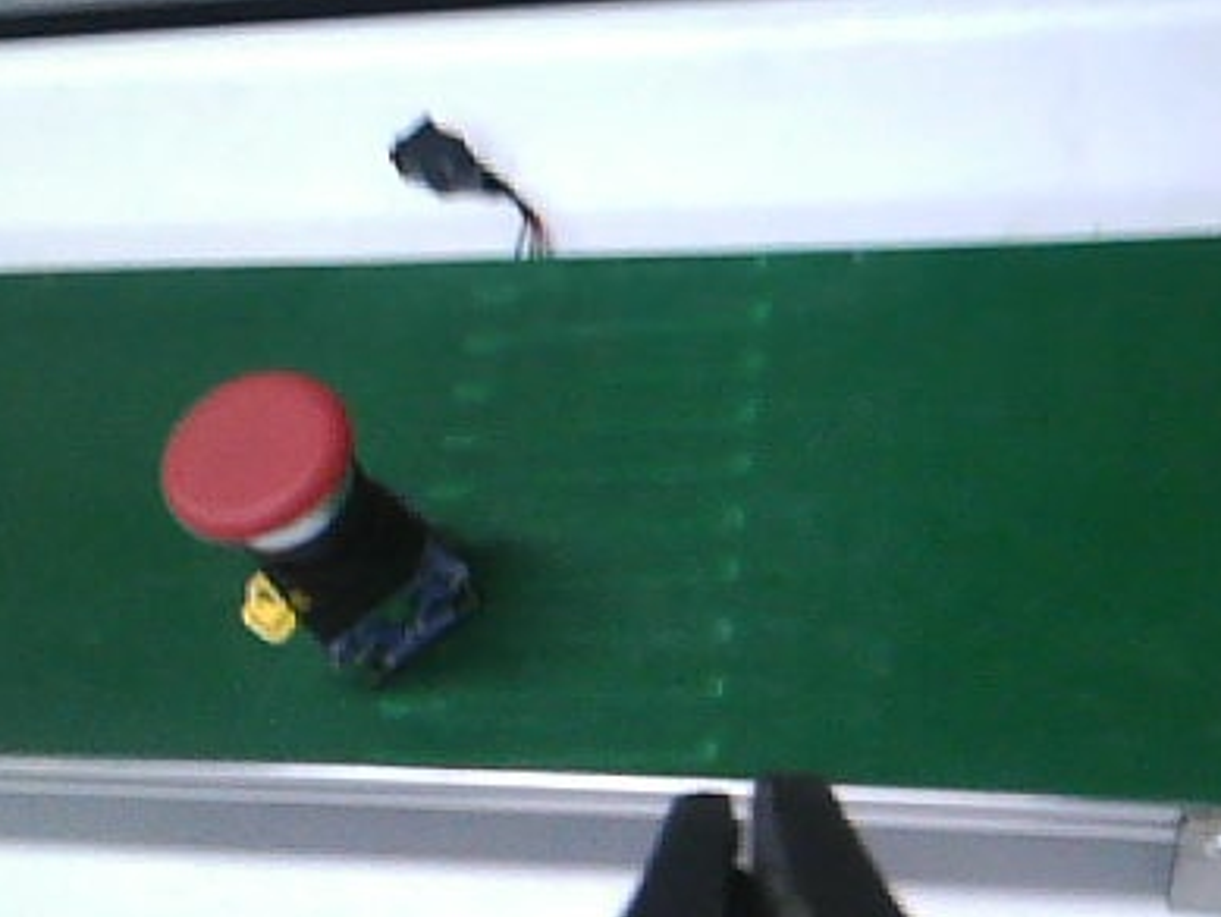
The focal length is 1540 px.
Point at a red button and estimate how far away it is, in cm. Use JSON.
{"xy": [262, 453], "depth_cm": 30.7}
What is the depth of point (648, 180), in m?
0.506
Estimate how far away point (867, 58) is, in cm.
51.7
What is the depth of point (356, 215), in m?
0.523
